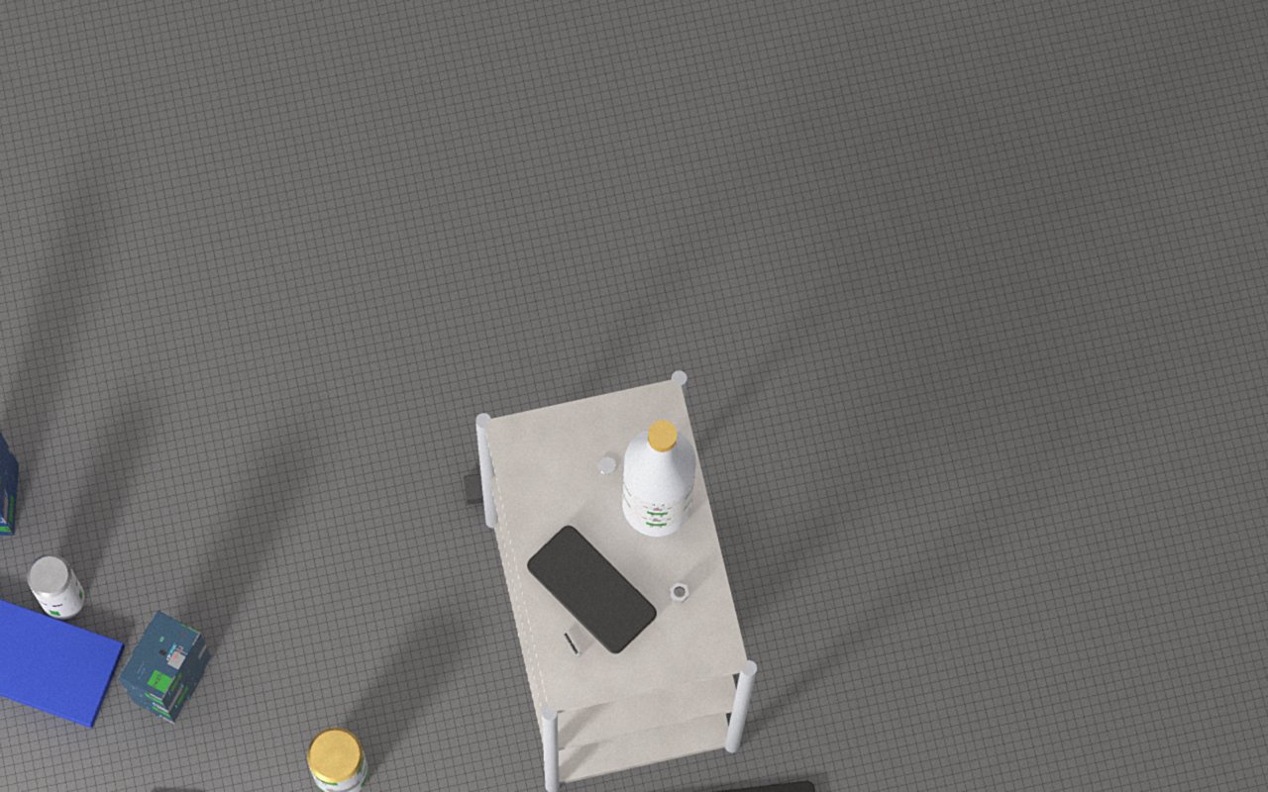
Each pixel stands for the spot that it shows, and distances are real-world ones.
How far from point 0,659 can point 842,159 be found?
1.22 metres

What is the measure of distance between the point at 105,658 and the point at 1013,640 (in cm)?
110.6

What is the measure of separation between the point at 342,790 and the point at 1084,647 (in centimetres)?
92.0

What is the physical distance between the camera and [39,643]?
4.69 m

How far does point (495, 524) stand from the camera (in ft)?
15.58

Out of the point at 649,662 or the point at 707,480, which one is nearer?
the point at 649,662

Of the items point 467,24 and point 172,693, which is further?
point 467,24

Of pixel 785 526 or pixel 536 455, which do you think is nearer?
pixel 536 455

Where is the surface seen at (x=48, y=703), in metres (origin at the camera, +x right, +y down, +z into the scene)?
(-0.707, 0.371, 4.675)

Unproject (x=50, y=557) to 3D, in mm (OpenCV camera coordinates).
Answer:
(-695, 193, 4609)

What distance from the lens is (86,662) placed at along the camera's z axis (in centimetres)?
468.9

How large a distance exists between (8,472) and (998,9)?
1382 mm

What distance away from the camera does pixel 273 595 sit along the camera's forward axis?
4.74 meters

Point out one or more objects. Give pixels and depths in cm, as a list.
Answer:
- phone (591, 589): 424.2 cm
- box (165, 667): 455.1 cm

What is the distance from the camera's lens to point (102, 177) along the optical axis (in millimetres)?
4876

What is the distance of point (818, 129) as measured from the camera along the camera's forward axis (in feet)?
16.10

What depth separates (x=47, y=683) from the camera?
468.2cm

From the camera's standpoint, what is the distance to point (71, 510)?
476.2 centimetres
